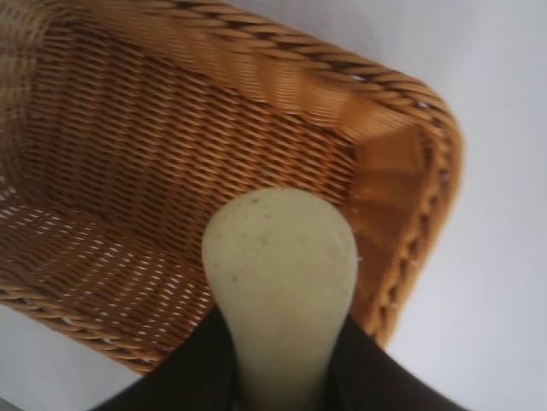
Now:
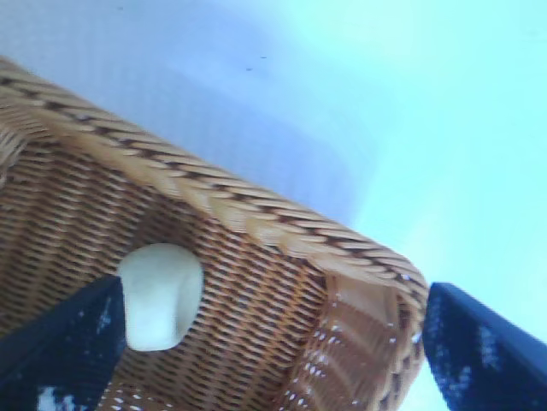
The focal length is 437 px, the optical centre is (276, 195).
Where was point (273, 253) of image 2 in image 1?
[297, 124]
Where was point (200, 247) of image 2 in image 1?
[223, 121]
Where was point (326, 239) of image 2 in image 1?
[329, 66]
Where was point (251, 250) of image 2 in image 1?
[274, 121]
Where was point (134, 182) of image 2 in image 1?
[151, 55]
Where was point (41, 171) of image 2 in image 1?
[66, 50]
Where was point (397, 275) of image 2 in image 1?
[414, 101]
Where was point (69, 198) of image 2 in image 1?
[95, 75]
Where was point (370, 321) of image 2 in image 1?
[396, 174]
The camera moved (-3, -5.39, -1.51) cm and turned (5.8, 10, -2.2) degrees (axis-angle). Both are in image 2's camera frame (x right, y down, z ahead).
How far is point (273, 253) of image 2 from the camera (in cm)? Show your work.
In image 1: (297, 124)
Lens distortion: small
Corrected for the turn = (297, 124) rotated by (-5.8, -10, 2.2) degrees = (222, 168)
Disparity in y = 168 − 253 = -85 px
Pixels from centre = 168 − 195 = -27 px
Depth = (focal length × move down − pixels from centre × move ahead) / disparity = (437 × (-5.39) − (-27) × (-1.51)) / (-85) = (-2355.43 − 40.77) / (-85) = -2396.2 / (-85) = 28.2 cm
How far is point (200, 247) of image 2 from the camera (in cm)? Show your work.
In image 1: (223, 121)
Lens distortion: small
Corrected for the turn = (223, 121) rotated by (-5.8, -10, 2.2) degrees = (146, 161)
Disparity in y = 161 − 247 = -86 px
Pixels from centre = 161 − 195 = -34 px
Depth = (focal length × move down − pixels from centre × move ahead) / disparity = (437 × (-5.39) − (-34) × (-1.51)) / (-86) = (-2355.43 − 51.34) / (-86) = -2406.77 / (-86) = 28.0 cm
